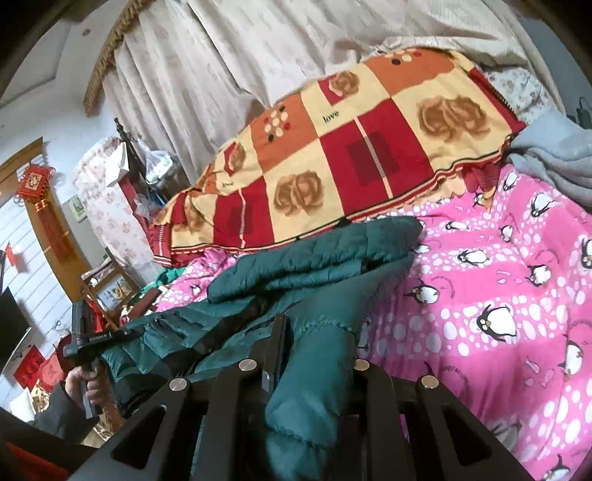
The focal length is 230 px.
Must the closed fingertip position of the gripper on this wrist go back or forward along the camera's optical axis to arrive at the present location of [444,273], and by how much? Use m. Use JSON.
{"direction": "forward", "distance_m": 0.152}

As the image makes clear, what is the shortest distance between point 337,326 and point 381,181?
539 millimetres

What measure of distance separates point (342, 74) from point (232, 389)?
0.83 metres

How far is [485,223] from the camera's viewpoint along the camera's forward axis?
343 mm

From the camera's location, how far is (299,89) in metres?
0.71

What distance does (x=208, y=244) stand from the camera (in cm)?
83.2

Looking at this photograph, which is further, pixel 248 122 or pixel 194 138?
pixel 194 138

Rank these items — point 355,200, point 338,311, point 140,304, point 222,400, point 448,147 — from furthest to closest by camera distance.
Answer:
point 140,304
point 355,200
point 448,147
point 338,311
point 222,400

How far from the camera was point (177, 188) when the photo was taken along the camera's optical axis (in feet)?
4.60

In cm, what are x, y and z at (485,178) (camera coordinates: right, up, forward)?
(41.3, 18.6, 35.2)

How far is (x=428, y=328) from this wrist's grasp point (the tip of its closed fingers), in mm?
177

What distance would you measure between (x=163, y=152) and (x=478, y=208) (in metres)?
1.63

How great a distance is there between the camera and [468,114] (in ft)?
1.13

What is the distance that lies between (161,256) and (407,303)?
3.044 ft

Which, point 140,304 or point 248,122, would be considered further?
point 248,122

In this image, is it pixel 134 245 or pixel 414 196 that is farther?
pixel 134 245

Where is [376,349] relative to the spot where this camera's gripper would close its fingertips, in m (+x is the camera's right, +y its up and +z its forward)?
(0.090, -0.065, 0.113)

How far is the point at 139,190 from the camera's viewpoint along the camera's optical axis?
3.889 ft

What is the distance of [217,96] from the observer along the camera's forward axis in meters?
0.95

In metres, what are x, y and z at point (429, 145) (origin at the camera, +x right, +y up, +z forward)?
(0.325, 0.290, 0.445)

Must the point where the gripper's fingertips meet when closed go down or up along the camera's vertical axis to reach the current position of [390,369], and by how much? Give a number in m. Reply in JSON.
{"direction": "down", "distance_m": 0.077}

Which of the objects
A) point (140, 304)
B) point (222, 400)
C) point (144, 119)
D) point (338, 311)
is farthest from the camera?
point (144, 119)

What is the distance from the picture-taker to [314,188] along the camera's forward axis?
2.189 ft

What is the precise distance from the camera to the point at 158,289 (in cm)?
77.3

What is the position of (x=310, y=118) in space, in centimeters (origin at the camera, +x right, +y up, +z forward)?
(3.9, 47.0, 64.1)

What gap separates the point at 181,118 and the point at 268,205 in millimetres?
964

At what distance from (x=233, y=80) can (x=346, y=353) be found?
3.859 feet
